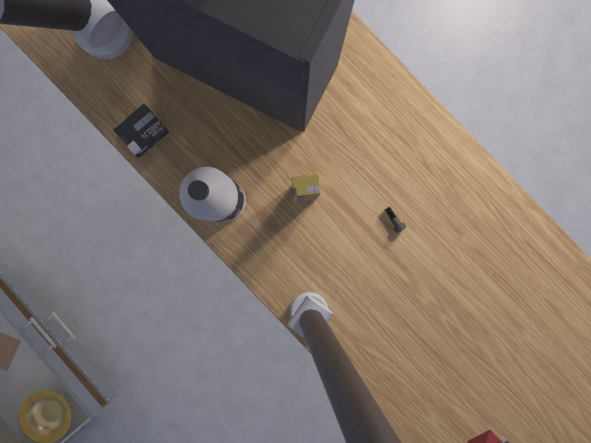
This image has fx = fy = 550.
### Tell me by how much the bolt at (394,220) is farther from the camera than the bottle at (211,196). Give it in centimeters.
26.1 cm

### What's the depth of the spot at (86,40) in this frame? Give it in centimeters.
102.7 cm

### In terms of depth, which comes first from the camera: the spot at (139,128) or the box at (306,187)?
the box at (306,187)

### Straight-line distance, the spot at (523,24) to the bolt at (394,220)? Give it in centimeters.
140.2 cm

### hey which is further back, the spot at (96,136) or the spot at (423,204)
the spot at (96,136)

